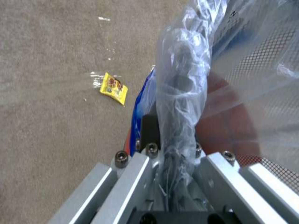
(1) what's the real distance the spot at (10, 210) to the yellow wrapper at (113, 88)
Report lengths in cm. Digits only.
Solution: 32.7
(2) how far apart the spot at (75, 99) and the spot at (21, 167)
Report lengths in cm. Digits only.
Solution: 17.2
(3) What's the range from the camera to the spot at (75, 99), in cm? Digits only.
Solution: 43.6
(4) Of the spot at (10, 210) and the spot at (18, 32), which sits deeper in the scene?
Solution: spot at (18, 32)
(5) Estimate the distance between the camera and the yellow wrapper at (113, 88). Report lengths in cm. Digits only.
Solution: 48.9
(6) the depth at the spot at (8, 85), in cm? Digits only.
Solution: 37.8
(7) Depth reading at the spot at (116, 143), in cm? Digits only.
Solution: 44.8
